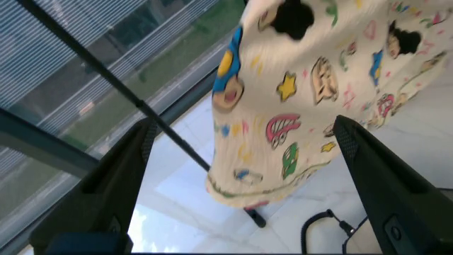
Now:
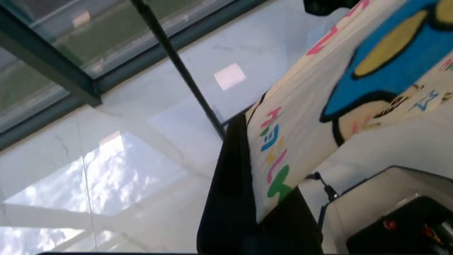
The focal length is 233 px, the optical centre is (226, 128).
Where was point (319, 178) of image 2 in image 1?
[332, 215]
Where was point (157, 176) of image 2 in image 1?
[173, 245]
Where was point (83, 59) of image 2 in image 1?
[87, 142]
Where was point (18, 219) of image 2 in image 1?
out of view
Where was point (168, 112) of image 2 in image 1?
[174, 178]
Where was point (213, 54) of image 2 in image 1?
[206, 115]
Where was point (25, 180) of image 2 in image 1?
out of view
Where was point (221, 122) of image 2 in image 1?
hidden
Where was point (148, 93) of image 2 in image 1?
[152, 163]
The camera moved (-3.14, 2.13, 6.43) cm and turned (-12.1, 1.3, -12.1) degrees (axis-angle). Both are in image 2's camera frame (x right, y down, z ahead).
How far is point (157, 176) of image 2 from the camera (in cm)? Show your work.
In image 1: (173, 245)
Lens distortion: small
Without the rotation = (173, 245) rotated by (12.1, -1.3, 12.1) degrees = (155, 176)
Disparity in x = 155 - 157 = -2 px, too small to triangulate
Depth: about 113.3 cm
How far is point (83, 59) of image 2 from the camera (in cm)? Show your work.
In image 1: (87, 142)
Lens distortion: small
Without the rotation = (87, 142) rotated by (12.1, -1.3, 12.1) degrees = (82, 61)
Disparity in y = 61 - 59 = 2 px, too small to triangulate
Depth: about 127.8 cm
